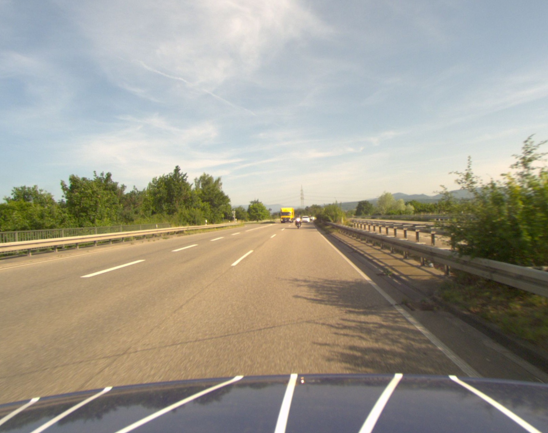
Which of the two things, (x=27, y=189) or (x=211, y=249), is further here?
(x=27, y=189)

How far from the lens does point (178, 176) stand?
4524 centimetres

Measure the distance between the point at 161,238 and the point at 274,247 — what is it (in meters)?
11.6

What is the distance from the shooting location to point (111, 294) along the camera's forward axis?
7.16m

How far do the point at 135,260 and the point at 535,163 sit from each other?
1264 cm

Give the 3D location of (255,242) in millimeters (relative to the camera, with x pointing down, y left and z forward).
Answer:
(1603, 1053, 18695)

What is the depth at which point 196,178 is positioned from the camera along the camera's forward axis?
63253 millimetres

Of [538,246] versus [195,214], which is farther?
[195,214]

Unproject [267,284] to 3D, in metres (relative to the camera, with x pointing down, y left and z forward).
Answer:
(1.66, 0.15, 7.54)

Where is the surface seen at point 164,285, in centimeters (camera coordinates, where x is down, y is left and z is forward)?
(170, 267, 783)

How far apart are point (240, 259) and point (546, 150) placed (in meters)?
9.52

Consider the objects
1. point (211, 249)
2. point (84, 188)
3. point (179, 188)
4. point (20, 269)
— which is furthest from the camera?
point (179, 188)

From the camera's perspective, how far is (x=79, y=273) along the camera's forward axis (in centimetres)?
1005

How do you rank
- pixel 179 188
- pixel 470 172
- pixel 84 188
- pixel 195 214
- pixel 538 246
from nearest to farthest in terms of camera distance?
pixel 538 246 < pixel 470 172 < pixel 84 188 < pixel 195 214 < pixel 179 188

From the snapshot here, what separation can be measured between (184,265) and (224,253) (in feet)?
10.2

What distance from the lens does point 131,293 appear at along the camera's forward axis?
7.19 metres

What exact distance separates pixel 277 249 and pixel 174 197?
3415 cm

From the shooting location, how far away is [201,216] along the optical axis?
43.2 m

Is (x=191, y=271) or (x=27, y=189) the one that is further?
(x=27, y=189)

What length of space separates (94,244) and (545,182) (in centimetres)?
1880

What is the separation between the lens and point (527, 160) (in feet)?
15.0

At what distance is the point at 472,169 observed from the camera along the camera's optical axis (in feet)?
17.5

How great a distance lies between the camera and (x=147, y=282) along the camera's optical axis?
838cm
